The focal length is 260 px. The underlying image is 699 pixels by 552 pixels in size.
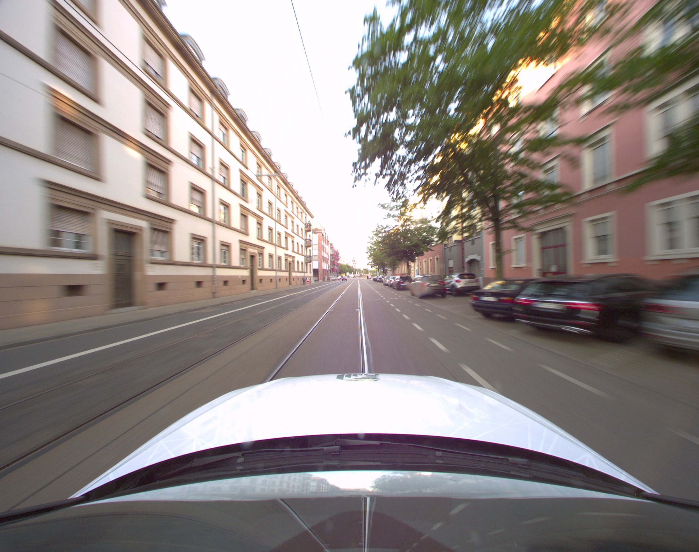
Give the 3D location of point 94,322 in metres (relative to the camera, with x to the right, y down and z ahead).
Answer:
(-9.20, 1.66, 9.25)

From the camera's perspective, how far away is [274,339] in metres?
6.36

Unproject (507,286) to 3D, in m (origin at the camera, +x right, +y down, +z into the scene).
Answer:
(4.98, 0.40, 8.48)

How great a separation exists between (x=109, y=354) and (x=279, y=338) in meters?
3.35

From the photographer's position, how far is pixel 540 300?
6.16m

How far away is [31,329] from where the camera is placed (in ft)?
25.8

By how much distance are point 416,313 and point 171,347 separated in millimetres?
8254

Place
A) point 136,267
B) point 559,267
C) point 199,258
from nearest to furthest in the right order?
point 136,267 → point 559,267 → point 199,258

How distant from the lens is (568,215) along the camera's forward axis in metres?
13.1

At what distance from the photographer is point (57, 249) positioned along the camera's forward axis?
30.4 feet

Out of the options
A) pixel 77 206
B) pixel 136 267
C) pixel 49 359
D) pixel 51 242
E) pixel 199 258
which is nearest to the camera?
pixel 49 359

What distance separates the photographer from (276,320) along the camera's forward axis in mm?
9158

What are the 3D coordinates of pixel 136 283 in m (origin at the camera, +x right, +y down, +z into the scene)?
(-10.43, 0.41, 12.50)

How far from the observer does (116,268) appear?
38.6 ft

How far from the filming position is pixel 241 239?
23.3 m

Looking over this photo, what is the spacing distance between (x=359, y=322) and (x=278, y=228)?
29.2m

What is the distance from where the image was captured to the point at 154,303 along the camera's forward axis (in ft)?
44.0

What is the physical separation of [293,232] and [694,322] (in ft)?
137

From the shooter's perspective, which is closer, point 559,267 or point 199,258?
point 559,267

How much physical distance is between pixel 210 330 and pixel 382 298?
11781 millimetres

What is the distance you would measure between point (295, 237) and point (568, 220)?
123 feet

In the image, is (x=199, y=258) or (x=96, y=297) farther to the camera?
(x=199, y=258)

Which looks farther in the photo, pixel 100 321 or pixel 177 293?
pixel 177 293
